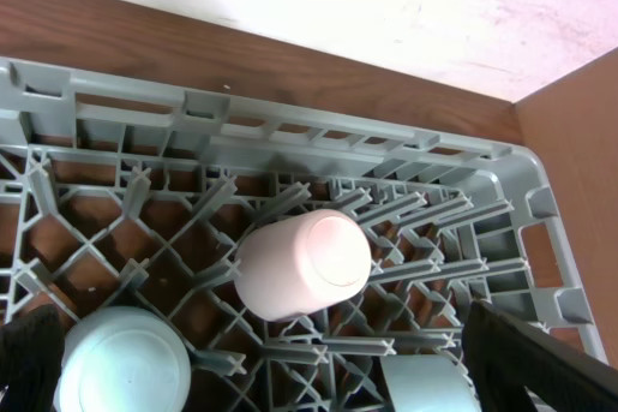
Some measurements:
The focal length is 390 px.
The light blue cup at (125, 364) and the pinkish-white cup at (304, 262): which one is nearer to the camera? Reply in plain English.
Comparing how far the light blue cup at (125, 364) and the pinkish-white cup at (304, 262) are from the camera, the nearer is the light blue cup.
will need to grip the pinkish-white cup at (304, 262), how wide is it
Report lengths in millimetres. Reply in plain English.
The pinkish-white cup at (304, 262) has a width of 61 millimetres.
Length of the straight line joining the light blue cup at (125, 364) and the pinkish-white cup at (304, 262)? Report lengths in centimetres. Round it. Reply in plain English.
In the real scene, the light blue cup at (125, 364) and the pinkish-white cup at (304, 262) are separated by 11 centimetres, point to point.
